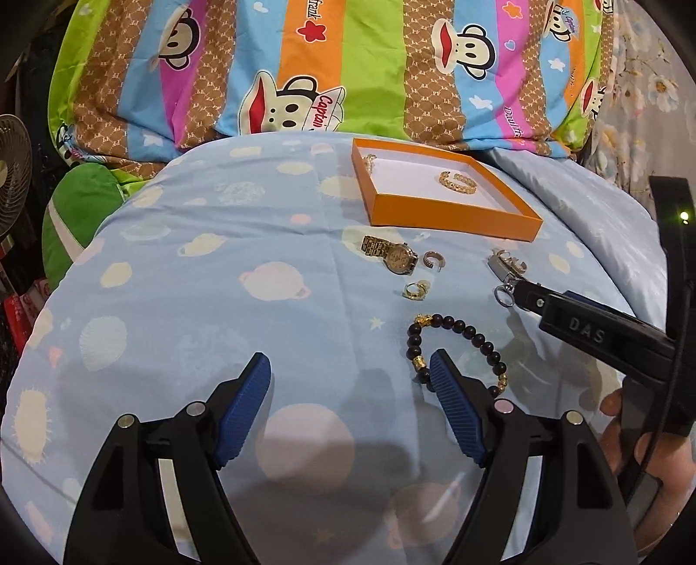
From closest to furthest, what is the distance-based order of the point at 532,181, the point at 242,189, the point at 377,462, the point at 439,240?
the point at 377,462 → the point at 439,240 → the point at 242,189 → the point at 532,181

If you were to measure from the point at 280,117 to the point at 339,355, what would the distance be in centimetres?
49.1

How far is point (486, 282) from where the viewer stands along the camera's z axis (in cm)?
20.4

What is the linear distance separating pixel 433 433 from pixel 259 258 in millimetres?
168

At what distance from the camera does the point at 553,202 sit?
14.04 inches

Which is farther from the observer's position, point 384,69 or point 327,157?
point 384,69

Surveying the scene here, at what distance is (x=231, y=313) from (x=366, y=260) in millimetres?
107

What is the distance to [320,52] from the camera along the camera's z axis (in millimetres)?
412

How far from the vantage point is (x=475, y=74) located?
478 millimetres

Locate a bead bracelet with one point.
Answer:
[454, 348]

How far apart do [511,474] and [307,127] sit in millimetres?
565

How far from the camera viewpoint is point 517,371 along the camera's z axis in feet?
0.477

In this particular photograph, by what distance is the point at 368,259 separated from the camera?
210 mm

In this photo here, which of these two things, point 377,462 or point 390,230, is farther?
point 390,230

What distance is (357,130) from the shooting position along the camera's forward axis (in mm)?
471

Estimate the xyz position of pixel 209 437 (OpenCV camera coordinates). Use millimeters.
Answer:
(-41, 46, 61)

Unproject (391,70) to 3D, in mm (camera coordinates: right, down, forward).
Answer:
(96, -466, 449)

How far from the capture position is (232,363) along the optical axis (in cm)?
13.5
